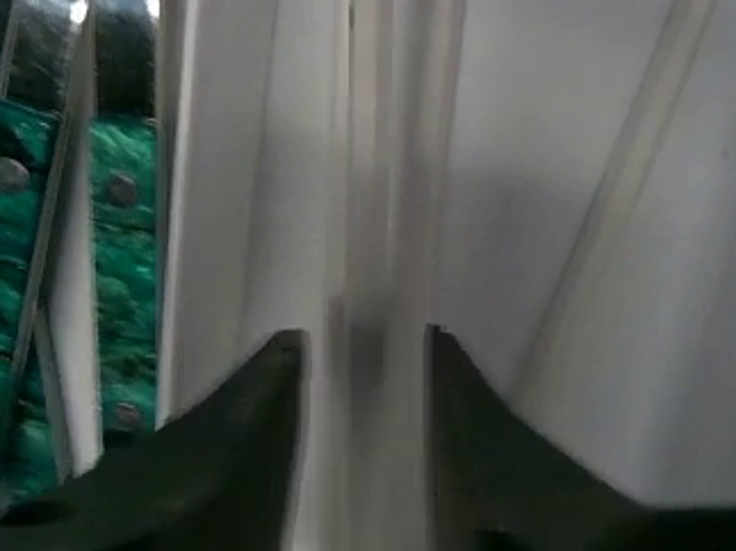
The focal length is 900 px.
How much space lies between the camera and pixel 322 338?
17.4 cm

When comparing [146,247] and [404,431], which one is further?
[404,431]

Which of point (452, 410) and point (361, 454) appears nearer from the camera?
point (452, 410)

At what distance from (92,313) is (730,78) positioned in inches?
4.88

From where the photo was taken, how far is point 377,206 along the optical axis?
163 mm

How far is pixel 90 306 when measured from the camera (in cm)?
17.4

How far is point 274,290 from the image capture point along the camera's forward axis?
17.2 cm

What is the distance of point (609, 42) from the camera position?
14.6 cm

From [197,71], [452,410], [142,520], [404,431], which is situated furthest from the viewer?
[404,431]

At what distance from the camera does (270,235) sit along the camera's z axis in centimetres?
16.8

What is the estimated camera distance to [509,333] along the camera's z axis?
0.550 feet

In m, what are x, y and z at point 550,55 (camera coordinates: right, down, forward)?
(0.031, -0.037, 0.148)

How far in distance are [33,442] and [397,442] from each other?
0.241 ft

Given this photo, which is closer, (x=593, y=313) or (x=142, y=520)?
(x=142, y=520)

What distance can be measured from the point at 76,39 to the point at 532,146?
7.9 cm

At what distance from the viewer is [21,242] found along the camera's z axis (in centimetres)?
15.8

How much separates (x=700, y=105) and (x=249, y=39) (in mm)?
78

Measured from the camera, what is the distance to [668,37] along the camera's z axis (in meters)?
0.144

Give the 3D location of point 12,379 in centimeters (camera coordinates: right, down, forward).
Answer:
(-6.7, 2.0, 17.1)

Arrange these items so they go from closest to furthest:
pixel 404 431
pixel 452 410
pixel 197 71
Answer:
1. pixel 452 410
2. pixel 197 71
3. pixel 404 431

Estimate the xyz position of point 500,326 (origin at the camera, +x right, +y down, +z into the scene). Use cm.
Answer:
(2.5, 1.0, 16.8)

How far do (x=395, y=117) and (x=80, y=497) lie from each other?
0.093m

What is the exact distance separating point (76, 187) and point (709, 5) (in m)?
0.113
